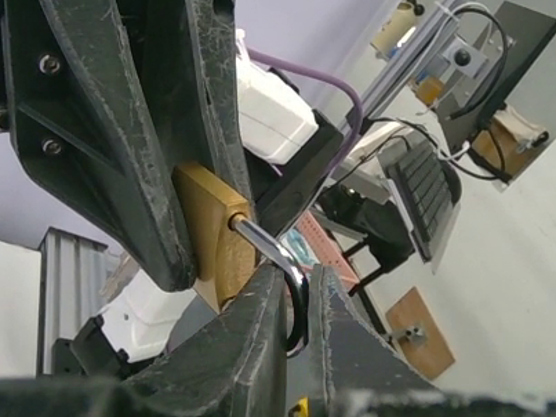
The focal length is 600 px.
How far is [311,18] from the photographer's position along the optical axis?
90.0 cm

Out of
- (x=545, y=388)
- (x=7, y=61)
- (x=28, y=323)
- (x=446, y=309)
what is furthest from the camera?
(x=446, y=309)

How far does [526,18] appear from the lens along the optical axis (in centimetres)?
77.2

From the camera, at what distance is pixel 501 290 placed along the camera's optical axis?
2584mm

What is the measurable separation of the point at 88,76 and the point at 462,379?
2701 mm

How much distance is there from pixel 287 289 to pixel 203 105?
0.241 ft

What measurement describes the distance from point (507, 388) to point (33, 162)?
8.390 feet

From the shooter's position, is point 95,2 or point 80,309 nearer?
point 95,2

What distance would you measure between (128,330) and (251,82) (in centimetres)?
32.2

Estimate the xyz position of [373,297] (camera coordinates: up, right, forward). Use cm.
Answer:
(-47.9, 51.6, 320.5)

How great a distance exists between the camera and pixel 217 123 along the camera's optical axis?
17.7cm

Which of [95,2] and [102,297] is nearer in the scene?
[95,2]

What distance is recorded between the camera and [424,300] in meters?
2.908

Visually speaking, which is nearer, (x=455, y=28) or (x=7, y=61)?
(x=7, y=61)

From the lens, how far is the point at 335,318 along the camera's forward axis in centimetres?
10.2

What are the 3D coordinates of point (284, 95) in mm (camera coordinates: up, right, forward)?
(84, 6, 448)

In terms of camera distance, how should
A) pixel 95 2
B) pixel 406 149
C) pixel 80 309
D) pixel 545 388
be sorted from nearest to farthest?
1. pixel 95 2
2. pixel 80 309
3. pixel 406 149
4. pixel 545 388

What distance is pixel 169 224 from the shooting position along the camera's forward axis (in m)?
0.165

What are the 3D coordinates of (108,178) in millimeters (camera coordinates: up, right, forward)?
(9, -50, 182)

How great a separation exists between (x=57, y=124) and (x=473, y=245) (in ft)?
9.150

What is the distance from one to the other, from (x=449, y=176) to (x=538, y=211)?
64.05 inches

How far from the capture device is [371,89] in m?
0.881

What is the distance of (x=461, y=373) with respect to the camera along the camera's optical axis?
102.57 inches
